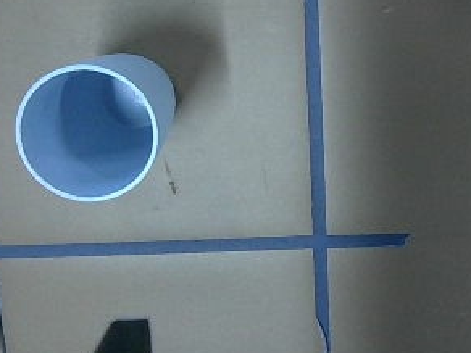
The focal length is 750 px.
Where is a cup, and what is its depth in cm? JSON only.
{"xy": [94, 120], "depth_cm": 50.7}
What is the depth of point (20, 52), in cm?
51.5
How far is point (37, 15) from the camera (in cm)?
51.0
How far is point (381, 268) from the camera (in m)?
0.541
